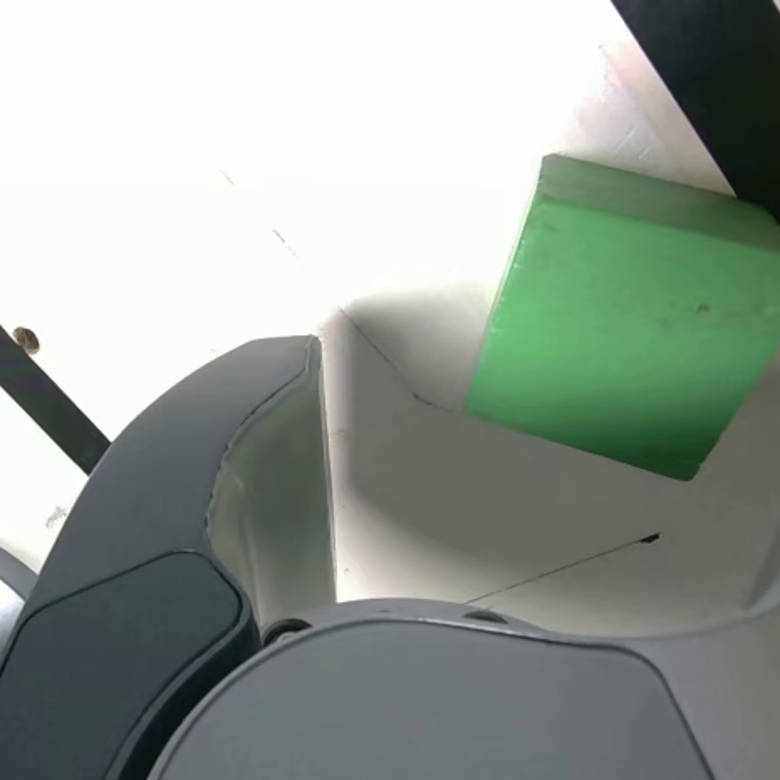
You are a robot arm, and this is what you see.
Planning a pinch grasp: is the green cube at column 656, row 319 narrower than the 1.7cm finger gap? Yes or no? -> No
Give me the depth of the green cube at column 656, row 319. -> That's 0.099m.
